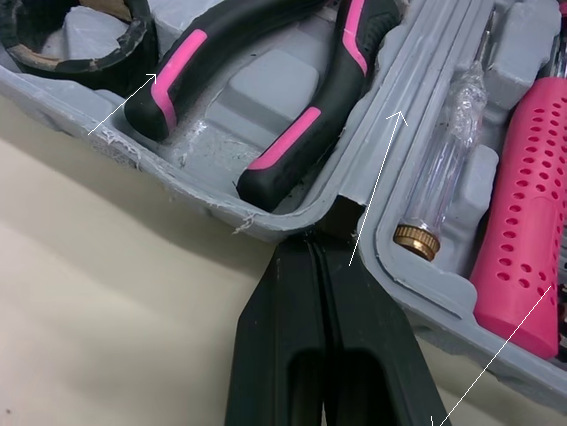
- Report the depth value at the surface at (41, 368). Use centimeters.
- approx. 8.5 cm
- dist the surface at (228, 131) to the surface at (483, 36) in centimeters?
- approx. 10.8 cm
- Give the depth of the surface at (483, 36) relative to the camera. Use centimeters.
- approx. 13.4 cm
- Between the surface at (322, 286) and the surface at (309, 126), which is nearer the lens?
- the surface at (322, 286)
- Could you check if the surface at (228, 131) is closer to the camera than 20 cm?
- yes
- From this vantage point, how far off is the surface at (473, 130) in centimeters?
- approx. 11.2 cm
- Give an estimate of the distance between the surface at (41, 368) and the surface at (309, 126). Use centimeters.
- approx. 9.1 cm
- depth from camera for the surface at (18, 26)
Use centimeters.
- approx. 10.3 cm
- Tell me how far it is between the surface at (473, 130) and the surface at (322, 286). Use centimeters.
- approx. 8.0 cm
